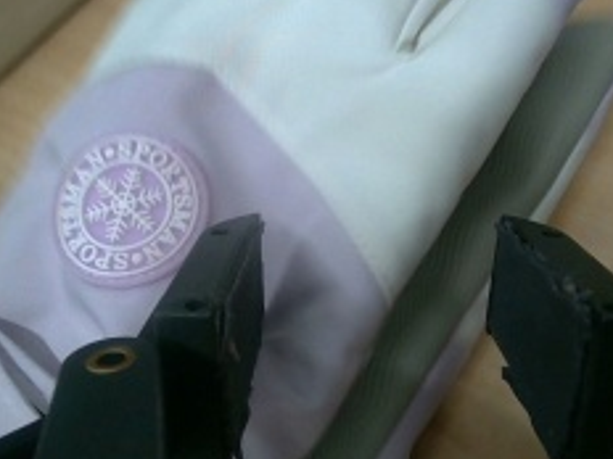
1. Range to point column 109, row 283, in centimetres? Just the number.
10.3
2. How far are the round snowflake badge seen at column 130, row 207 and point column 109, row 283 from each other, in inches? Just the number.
0.6
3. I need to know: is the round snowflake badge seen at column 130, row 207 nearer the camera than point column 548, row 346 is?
No.
